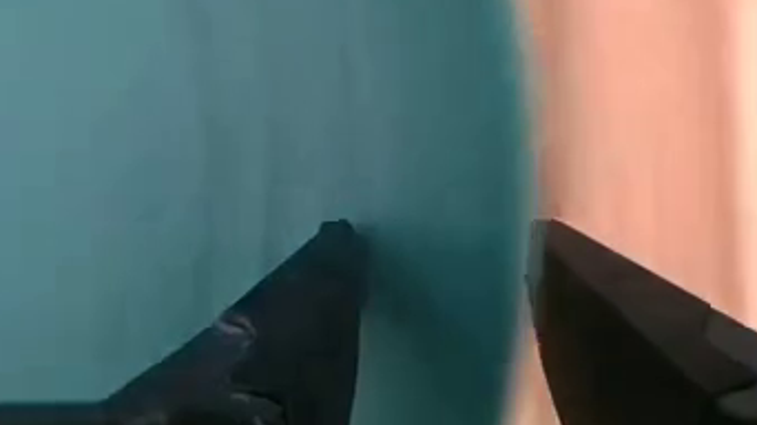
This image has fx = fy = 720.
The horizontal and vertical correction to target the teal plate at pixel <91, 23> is 0.060 meters to the left and 0.031 meters up.
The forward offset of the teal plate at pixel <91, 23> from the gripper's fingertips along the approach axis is 0.027 meters.
